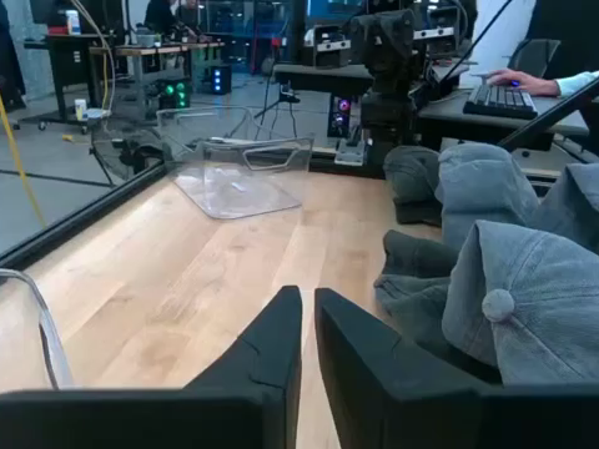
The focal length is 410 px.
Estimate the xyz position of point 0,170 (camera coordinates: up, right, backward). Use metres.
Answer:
(0.450, -2.469, -3.121)

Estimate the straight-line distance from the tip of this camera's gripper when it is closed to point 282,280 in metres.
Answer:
0.32

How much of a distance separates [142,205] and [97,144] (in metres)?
2.42

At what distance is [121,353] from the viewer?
30.9 cm

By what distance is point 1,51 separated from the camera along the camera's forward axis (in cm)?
396.8

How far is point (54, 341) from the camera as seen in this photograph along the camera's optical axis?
0.31m

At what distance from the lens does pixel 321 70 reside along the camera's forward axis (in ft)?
3.78

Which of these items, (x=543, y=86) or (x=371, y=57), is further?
(x=543, y=86)

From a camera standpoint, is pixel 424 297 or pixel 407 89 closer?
pixel 424 297

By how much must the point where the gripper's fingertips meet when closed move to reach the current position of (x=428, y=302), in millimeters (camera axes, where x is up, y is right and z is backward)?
(-40, 98, -209)

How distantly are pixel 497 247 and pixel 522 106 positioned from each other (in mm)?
938

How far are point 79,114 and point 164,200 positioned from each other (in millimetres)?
4560

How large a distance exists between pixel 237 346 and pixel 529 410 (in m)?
0.05

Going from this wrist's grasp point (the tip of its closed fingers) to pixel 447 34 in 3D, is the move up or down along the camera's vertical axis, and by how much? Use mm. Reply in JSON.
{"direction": "up", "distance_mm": 259}

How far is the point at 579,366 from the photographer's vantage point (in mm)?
187

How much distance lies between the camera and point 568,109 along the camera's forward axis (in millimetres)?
664

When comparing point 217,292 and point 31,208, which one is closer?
point 217,292

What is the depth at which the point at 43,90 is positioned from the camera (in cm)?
453.2

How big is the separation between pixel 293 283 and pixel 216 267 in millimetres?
87

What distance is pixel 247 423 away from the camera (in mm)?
35

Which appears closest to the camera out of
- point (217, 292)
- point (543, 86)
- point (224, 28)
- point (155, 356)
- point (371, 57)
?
point (155, 356)

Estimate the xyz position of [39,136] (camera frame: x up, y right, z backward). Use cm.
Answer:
(95.5, -282.0, -414.0)

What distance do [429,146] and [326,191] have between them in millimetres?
541

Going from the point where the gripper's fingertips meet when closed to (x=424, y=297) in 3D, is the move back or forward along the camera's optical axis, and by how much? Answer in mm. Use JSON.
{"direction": "forward", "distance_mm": 213}

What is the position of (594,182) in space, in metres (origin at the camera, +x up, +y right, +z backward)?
(0.029, 0.207, -0.300)

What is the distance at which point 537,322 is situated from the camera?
0.20 meters

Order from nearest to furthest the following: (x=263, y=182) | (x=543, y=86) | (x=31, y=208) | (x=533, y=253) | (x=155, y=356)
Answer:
(x=533, y=253)
(x=155, y=356)
(x=263, y=182)
(x=543, y=86)
(x=31, y=208)
